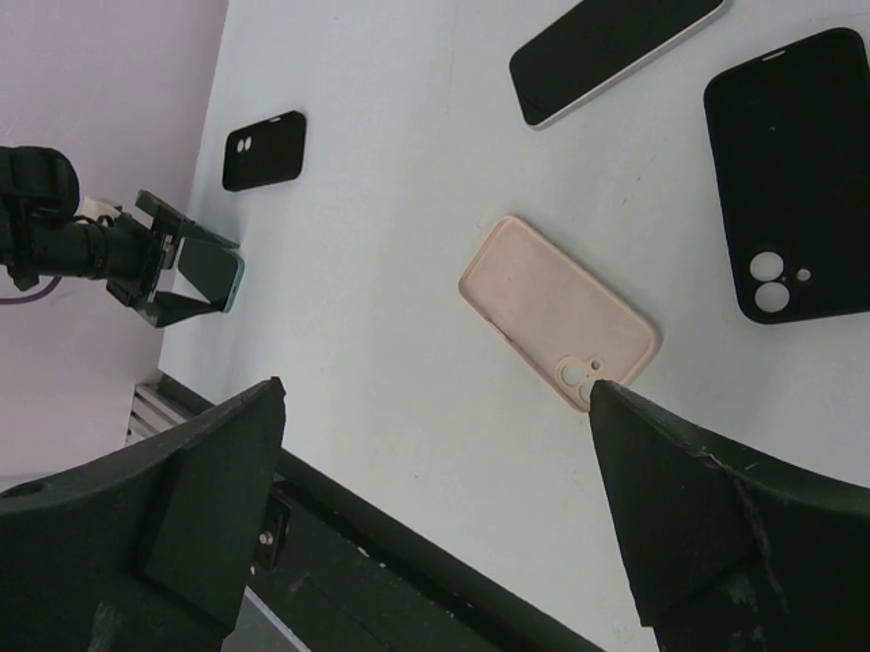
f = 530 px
Prompt: Left/right offset of the black case at (786, 112) with respect to the end effector (millimetres)?
Response: The side-to-side move that centers the gripper on the black case at (786, 112) is 192 millimetres right.

Prompt: How far are the fingers' ends from the phone case at (566, 325) (millimetres)?
Response: The Euclidean distance from the gripper fingertips to the phone case at (566, 325) is 235 millimetres.

Prompt: How far forward along the approach axis does the black case at (786, 112) sit relative to the gripper's fingertips (millimetres)?
Response: For the fingertips to be even with the black case at (786, 112), the arm must advance 195 millimetres.

